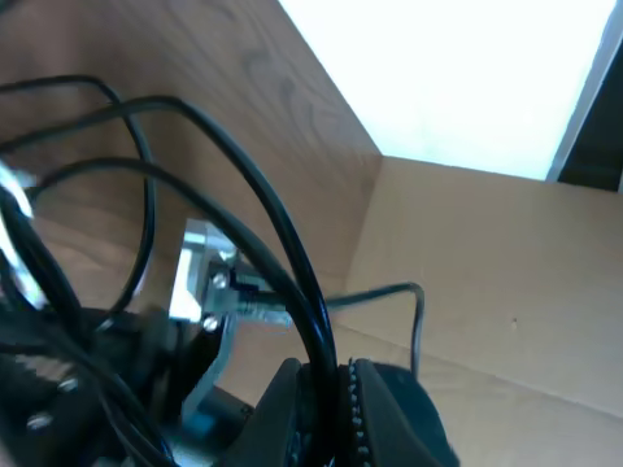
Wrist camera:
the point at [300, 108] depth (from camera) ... 614 mm.
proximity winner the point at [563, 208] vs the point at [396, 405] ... The point at [396, 405].
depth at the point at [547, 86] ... 560 mm.
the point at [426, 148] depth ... 875 mm.
